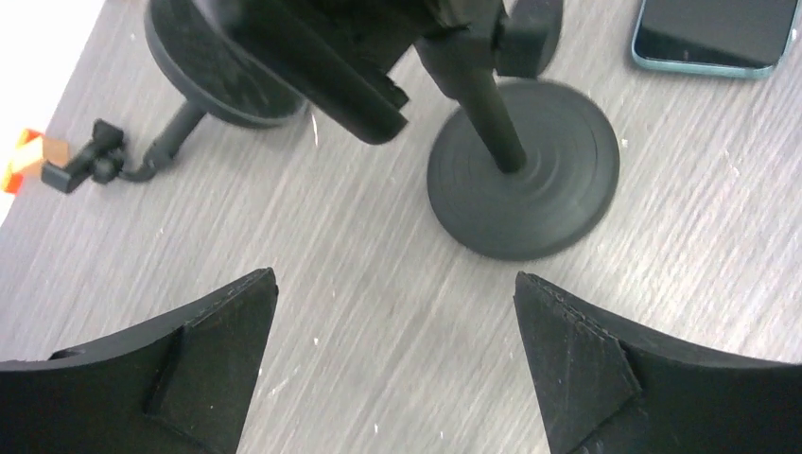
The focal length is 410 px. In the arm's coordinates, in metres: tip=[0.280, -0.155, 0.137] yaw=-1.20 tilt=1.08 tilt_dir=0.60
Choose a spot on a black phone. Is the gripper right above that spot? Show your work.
Black phone: at (714, 32)
Spot straight below the gripper: (471, 284)
Gap right in the picture ≈ 0.141 m
Gap up in the picture ≈ 0.135 m
Picture right, in the arm's axes = (cos(yaw), sin(yaw)) = (cos(-1.20), sin(-1.20)) = (0.362, -0.932)
Picture up, in the arm's axes = (-sin(yaw), cos(yaw)) = (0.932, 0.362)
Move = gap right × picture right + gap up × picture up = 0.141 × (0.362, -0.932) + 0.135 × (0.932, 0.362) = (0.177, -0.083) m
Target = tip + move = (0.280, -0.155) + (0.177, -0.083) = (0.457, -0.238) m
Distance to move = √(0.177² + (-0.083)²) = 0.195 m
Lined up (within 0.02 m)? 0.195 ≥ 0.02, so no
